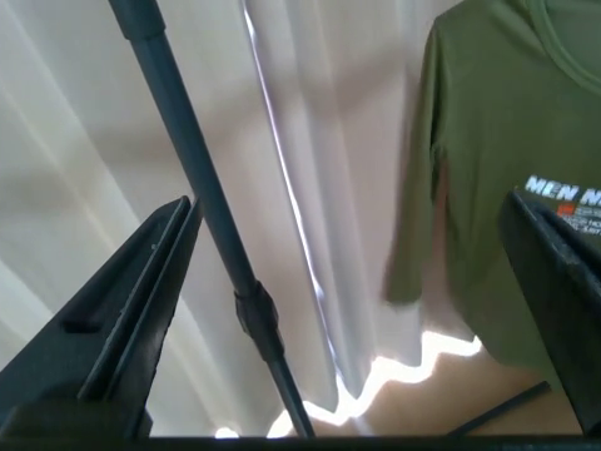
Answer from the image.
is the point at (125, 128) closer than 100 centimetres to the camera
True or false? true
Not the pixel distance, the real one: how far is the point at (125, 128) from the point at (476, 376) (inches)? 39.8 inches
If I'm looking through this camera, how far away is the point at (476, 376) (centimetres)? 104.1 centimetres
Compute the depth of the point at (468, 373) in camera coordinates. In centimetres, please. 105.0 centimetres
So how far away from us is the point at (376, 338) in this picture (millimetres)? 999 millimetres
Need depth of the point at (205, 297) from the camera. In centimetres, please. 68.3 centimetres
